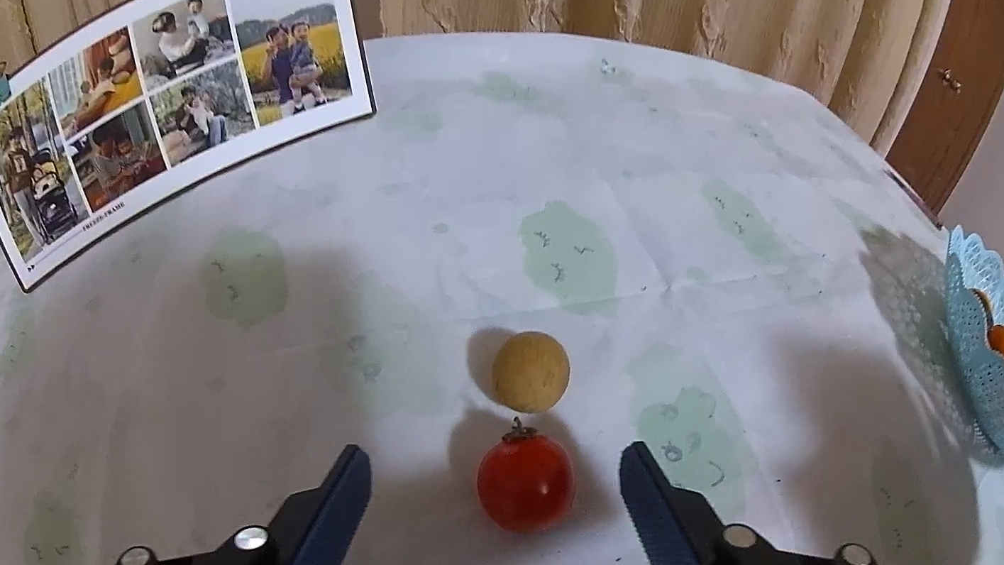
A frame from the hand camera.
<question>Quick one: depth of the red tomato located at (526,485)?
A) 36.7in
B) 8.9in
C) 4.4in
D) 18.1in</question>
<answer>C</answer>
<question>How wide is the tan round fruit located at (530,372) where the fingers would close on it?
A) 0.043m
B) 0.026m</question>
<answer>B</answer>
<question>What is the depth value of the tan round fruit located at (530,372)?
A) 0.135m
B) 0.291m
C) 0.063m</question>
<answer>A</answer>
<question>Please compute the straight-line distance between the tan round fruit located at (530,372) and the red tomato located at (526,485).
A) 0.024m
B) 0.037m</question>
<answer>B</answer>
